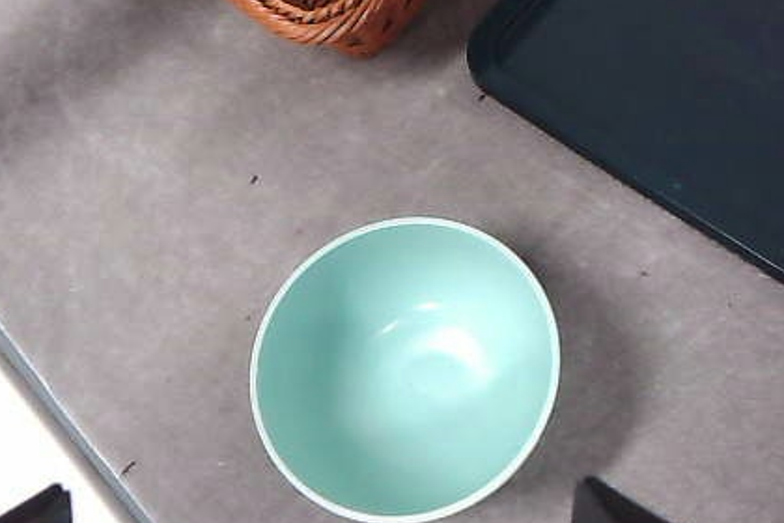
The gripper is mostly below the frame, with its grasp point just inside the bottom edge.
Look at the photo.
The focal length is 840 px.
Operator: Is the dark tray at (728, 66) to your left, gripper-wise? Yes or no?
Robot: no
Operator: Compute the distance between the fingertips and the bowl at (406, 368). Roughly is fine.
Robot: 25 centimetres
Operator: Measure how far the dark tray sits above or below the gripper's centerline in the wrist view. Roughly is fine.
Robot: 4 centimetres up
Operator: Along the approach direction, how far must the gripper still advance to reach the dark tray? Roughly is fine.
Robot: 28 centimetres
